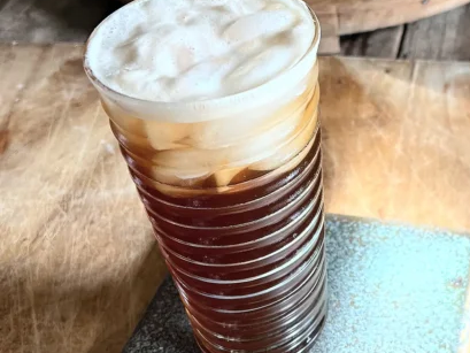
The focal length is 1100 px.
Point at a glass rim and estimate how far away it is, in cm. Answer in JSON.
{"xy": [202, 101], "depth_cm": 37.8}
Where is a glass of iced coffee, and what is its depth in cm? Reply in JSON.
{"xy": [226, 158], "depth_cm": 39.9}
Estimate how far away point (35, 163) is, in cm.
61.0
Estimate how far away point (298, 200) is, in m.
0.438
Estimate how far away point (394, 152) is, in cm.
58.8
